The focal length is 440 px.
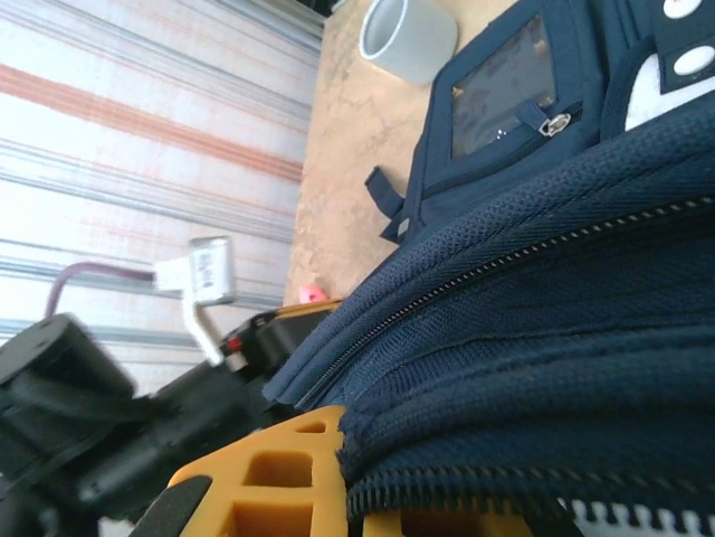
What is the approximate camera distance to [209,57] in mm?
663

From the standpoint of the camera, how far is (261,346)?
9.20 inches

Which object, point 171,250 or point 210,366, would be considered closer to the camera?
point 210,366

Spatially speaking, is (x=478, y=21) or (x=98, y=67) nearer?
(x=478, y=21)

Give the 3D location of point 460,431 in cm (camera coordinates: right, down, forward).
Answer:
(1.3, 2.1, 5.5)

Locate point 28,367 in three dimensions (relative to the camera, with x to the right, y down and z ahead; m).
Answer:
(-0.146, 0.044, 0.191)

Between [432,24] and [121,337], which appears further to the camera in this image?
[121,337]

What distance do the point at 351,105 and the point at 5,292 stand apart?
0.499 m

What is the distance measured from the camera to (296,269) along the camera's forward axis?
648mm

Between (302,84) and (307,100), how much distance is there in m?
0.027

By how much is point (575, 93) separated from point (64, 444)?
0.332 m

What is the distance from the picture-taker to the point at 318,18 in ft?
2.471

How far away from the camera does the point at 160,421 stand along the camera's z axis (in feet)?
0.726

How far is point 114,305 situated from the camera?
599 mm

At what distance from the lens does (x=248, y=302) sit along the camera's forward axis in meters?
0.706

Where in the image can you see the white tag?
[209, 269]

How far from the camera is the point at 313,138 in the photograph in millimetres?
675

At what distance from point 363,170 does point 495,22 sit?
245mm
